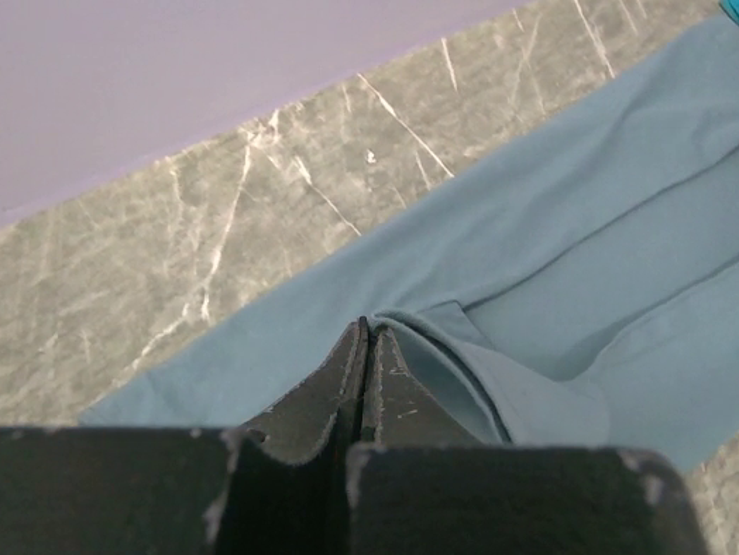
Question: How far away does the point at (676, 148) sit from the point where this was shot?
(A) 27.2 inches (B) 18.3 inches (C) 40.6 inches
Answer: (B) 18.3 inches

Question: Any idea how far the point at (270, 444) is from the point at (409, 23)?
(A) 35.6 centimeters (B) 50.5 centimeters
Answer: (B) 50.5 centimeters

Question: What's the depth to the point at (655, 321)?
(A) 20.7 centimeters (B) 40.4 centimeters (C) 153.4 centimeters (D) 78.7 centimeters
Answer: (B) 40.4 centimeters

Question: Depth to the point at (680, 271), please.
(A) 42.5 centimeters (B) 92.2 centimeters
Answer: (A) 42.5 centimeters

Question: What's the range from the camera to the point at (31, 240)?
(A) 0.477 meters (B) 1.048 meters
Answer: (A) 0.477 meters

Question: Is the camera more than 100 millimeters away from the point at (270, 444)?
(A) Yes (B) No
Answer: (B) No

